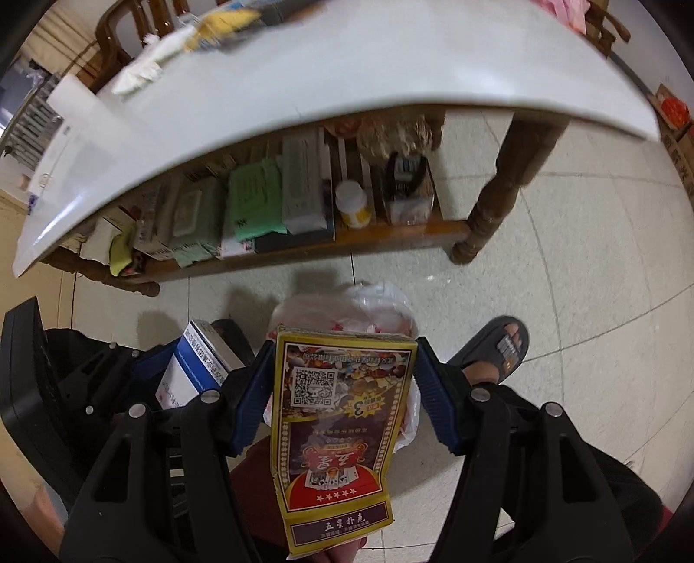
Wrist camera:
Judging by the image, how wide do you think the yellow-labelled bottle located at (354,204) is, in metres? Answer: It's about 0.046 m across.
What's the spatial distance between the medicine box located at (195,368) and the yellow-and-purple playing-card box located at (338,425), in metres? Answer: It comes to 0.113 m.
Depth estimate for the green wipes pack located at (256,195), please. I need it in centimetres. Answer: Somewhere near 43.1 cm.
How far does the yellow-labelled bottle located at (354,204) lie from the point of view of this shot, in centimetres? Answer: About 38.5 cm.
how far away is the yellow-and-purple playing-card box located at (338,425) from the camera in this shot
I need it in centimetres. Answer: That's 10.0 cm.
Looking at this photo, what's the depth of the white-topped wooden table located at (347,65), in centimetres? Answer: Maybe 10.8 cm.
